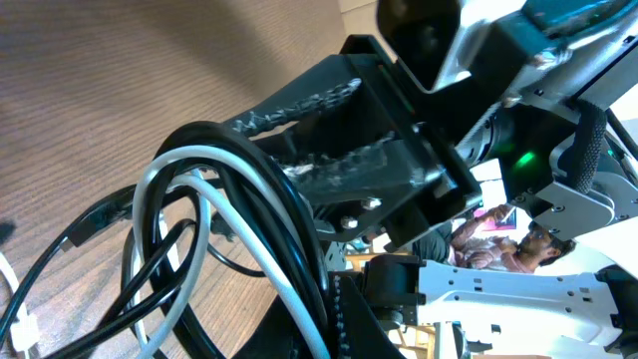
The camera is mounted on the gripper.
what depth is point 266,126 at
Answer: It's about 13.1 centimeters away.
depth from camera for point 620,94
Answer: Roughly 16.4 centimeters.
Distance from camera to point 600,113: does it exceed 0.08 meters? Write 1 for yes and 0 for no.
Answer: 1
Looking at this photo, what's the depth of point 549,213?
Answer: Looks like 19.2 centimeters.
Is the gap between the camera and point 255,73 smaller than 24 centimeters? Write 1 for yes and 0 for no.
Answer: 0
